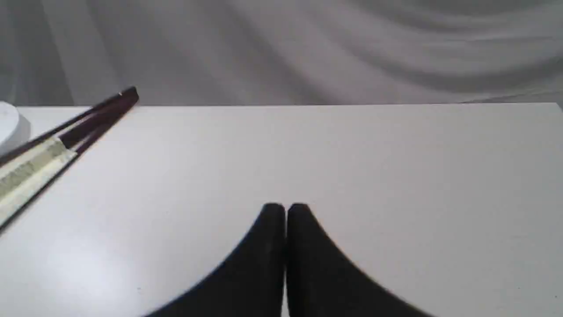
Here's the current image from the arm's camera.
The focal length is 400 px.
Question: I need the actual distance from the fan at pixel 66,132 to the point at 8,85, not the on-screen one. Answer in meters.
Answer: around 1.109 m

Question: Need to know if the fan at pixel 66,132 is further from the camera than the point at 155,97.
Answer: nope

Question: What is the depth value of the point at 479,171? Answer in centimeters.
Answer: around 51.8 cm

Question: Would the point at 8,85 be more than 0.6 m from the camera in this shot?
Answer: yep

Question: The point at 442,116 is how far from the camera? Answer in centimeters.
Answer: around 59.7 cm

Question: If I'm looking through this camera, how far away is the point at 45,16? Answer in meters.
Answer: around 1.366 m

